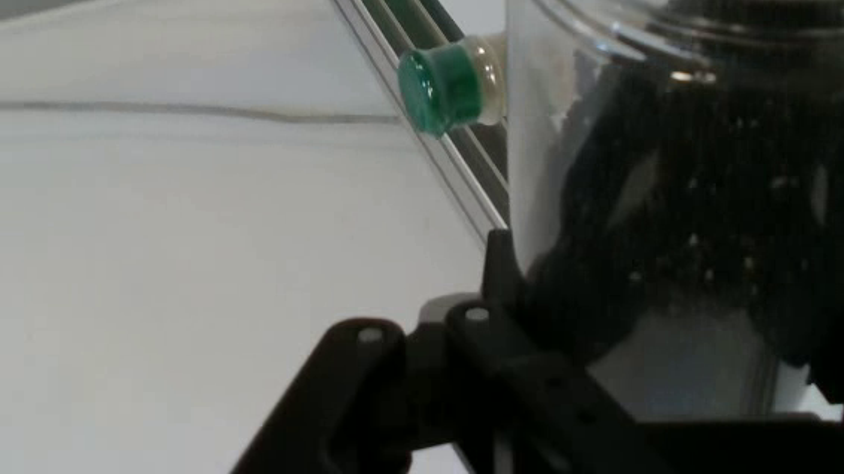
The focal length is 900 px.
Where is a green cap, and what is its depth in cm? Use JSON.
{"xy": [439, 79], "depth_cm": 35.6}
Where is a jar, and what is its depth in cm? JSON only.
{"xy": [691, 198], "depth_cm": 12.4}
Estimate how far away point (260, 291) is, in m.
0.67
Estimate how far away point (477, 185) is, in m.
0.64
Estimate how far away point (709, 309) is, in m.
0.13
